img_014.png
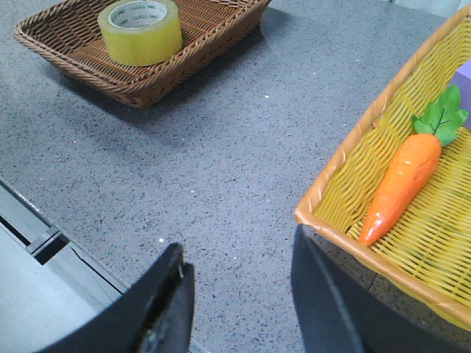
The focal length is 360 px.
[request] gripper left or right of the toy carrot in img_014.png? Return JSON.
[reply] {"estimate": "left"}
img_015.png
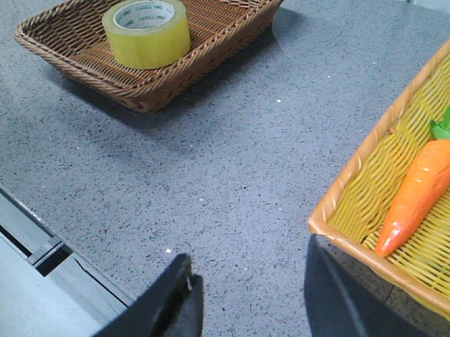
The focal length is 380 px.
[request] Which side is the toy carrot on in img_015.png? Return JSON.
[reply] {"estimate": "right"}
